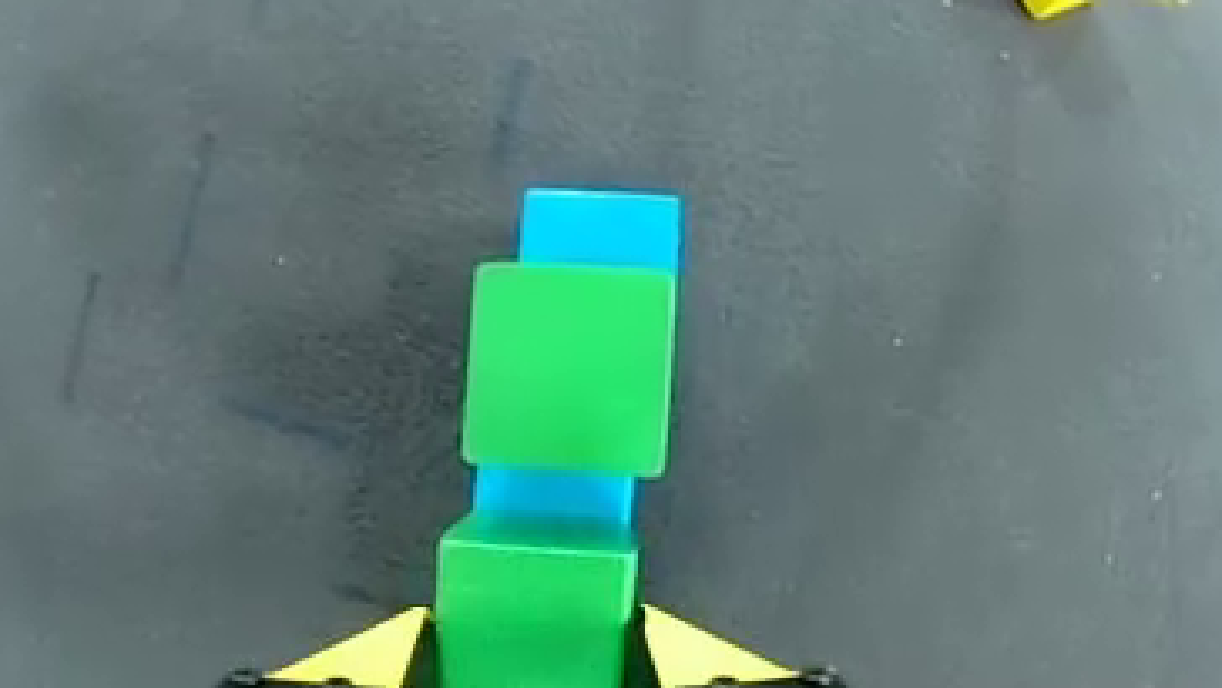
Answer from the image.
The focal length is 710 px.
- How much jaw opening does the green cube at column 569, row 344 require, in cm?
- 3.1 cm
- Tell me how far into the scene the green cube at column 569, row 344 sits, measured from the camera. Measure in cm.
- 10.8 cm
